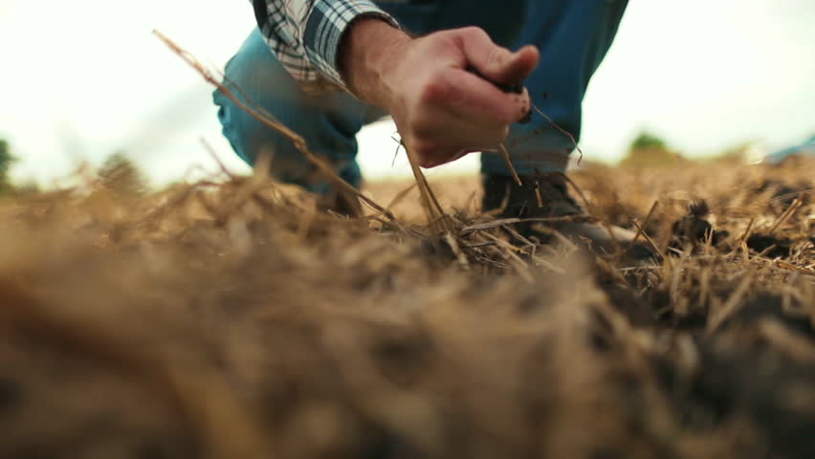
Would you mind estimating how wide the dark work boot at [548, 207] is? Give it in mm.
105 mm
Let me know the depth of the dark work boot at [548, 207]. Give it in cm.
87.9 cm
